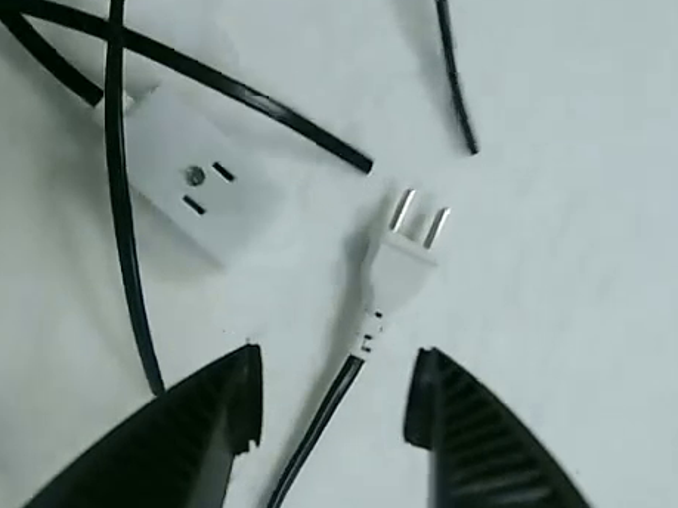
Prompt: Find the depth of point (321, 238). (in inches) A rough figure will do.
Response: 8

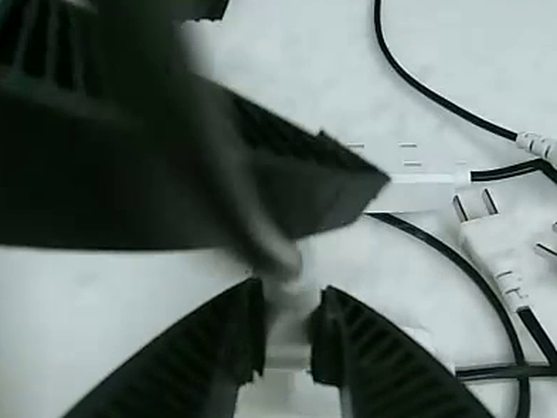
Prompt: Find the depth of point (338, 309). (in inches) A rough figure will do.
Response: 5

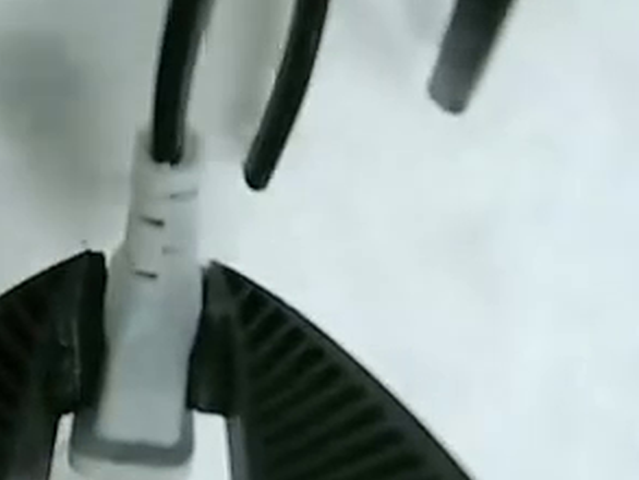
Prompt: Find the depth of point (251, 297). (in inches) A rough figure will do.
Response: 5

